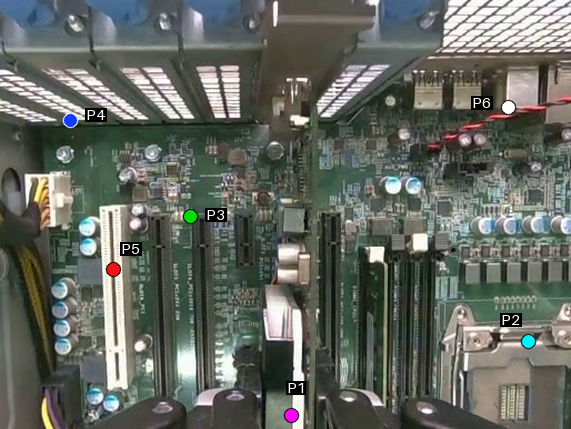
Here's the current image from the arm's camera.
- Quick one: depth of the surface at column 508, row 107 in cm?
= 19.1
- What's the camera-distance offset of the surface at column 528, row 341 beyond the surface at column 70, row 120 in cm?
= 3.6
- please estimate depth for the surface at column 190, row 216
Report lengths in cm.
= 20.8
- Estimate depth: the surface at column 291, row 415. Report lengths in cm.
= 12.1
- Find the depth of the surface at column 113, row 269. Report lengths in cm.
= 19.6
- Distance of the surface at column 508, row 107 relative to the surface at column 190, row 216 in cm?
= 14.8
